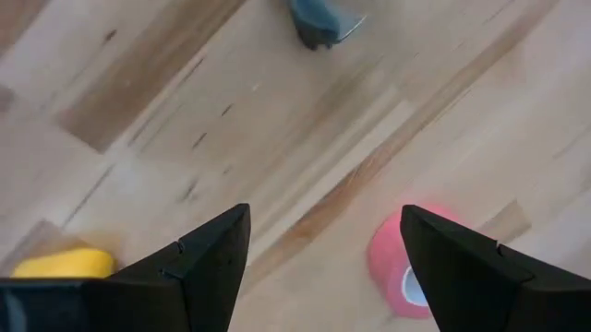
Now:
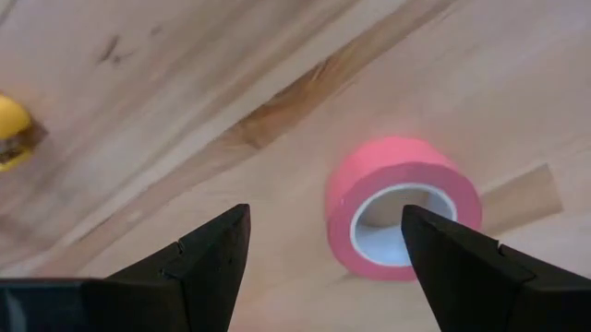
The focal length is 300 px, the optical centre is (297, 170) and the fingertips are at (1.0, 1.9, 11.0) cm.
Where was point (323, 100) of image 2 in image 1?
[359, 192]
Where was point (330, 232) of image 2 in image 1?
[384, 289]
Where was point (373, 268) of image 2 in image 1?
[417, 310]
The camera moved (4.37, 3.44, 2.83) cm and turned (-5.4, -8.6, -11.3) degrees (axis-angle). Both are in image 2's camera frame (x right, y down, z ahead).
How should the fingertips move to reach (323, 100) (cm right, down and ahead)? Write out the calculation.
Same point in image 1: (359, 192)
Lens distortion: small
With the camera's turn undone = (359, 192) rotated by (5.4, 8.6, 11.3) degrees = (404, 181)
Parallax in x = 404 - 323 = 81 px
Pixels from centre = 404 - 297 = 107 px
Depth = (focal length * move right - pixels from centre * move ahead) / parallax = (300 * 4.37 - 107 * 2.83) / 81 = (1311 - 302.81) / 81 = 1008.19 / 81 = 12.4 cm
Right of the camera = (x - centre x) * depth / focal length = (323 - 297) * 12.4 / 300 = 1.1 cm
Down from the camera = (y - centre y) * depth / focal length = (100 - 170) * 12.4 / 300 = -2.9 cm
Offset = (right, down, depth) - fingertips = (1.1, -2.9, 12.4) - (1.0, 1.9, 11.0) = (0.1, -4.8, 1.4) cm
Between the fingers? no
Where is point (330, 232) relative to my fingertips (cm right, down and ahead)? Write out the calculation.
Same point in image 1: (384, 289)
Lens distortion: small
With the camera's turn undone = (384, 289) rotated by (5.4, 8.6, 11.3) degrees = (408, 282)
Parallax in x = 408 - 330 = 78 px
Pixels from centre = 408 - 297 = 111 px
Depth = (focal length * move right - pixels from centre * move ahead) / parallax = (300 * 4.37 - 111 * 2.83) / 78 = (1311 - 314.13) / 78 = 996.87 / 78 = 12.8 cm
Right of the camera = (x - centre x) * depth / focal length = (330 - 297) * 12.8 / 300 = 1.4 cm
Down from the camera = (y - centre y) * depth / focal length = (232 - 170) * 12.8 / 300 = 2.6 cm
Offset = (right, down, depth) - fingertips = (1.4, 2.6, 12.8) - (1.0, 1.9, 11.0) = (0.4, 0.7, 1.8) cm
Between the fingers? maybe
